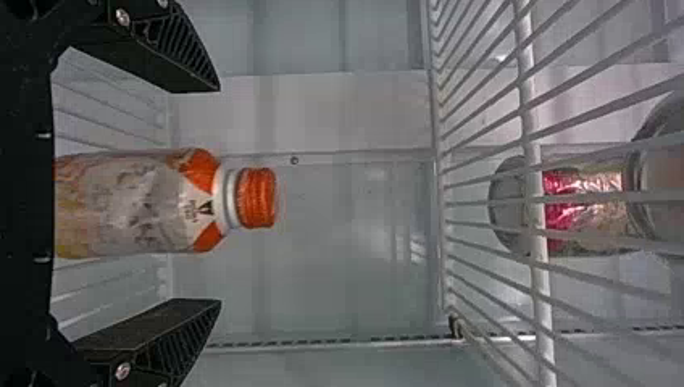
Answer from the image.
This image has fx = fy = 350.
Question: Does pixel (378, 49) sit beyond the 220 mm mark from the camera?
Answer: Yep

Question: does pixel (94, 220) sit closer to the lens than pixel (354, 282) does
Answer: Yep

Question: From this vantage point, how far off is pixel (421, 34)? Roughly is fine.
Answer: Maybe 392 mm.

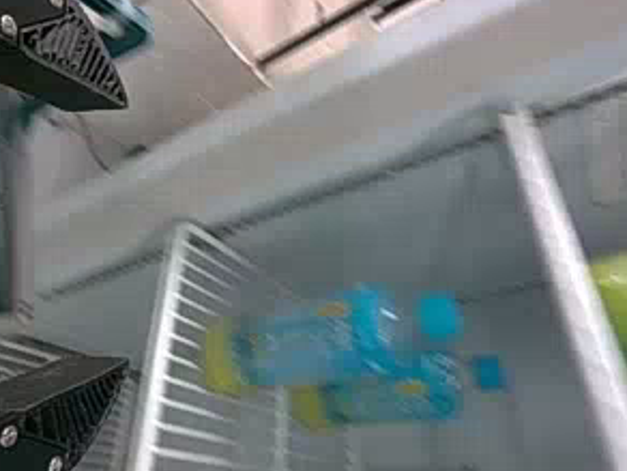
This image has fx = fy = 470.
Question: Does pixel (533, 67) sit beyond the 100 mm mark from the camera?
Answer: Yep

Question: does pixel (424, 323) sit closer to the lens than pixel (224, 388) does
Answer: Yep

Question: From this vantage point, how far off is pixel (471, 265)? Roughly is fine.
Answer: Maybe 515 mm.

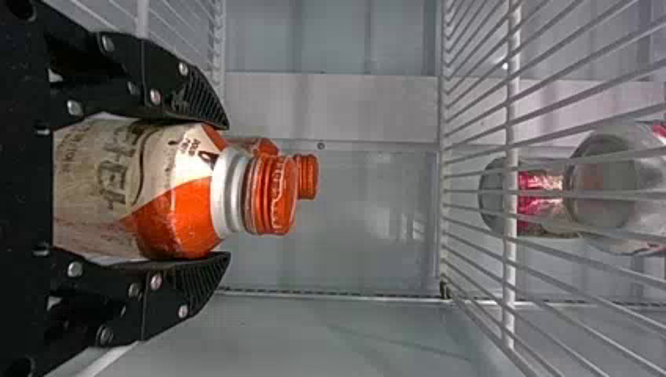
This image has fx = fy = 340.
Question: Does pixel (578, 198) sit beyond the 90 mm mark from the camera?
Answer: Yep

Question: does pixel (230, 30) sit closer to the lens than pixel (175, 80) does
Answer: Nope

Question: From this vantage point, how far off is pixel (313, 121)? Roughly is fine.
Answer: Maybe 431 mm.

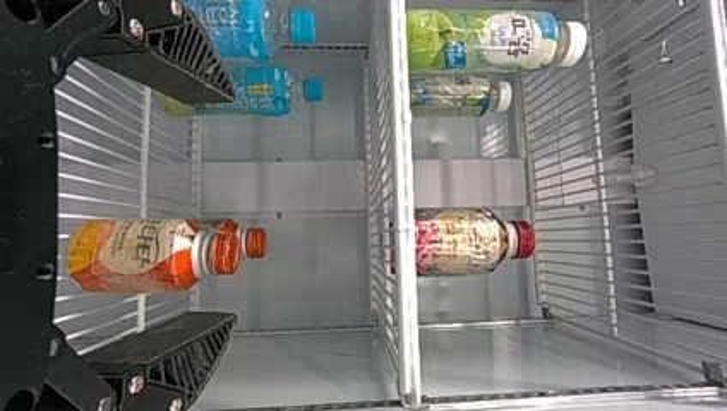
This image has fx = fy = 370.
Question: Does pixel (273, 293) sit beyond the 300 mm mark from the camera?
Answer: Yep

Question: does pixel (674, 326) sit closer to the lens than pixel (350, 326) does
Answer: Yep

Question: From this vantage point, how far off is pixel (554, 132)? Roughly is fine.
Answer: Maybe 638 mm.

